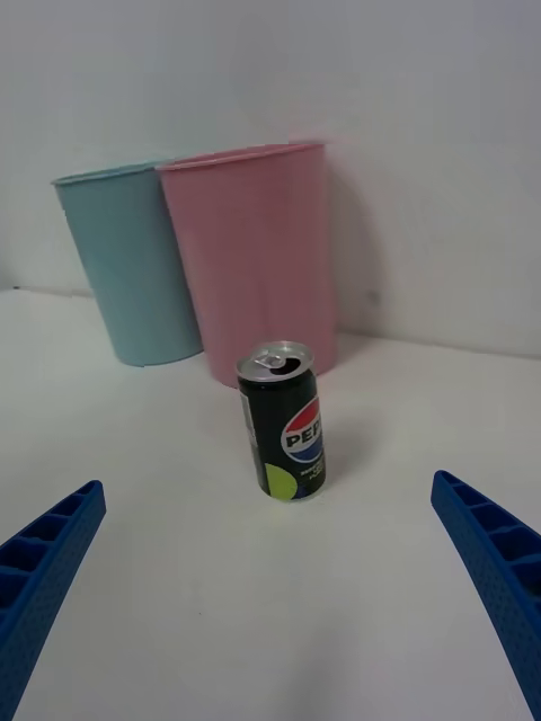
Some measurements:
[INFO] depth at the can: 0.273 meters
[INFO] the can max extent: 0.111 meters
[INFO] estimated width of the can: 0.048 meters
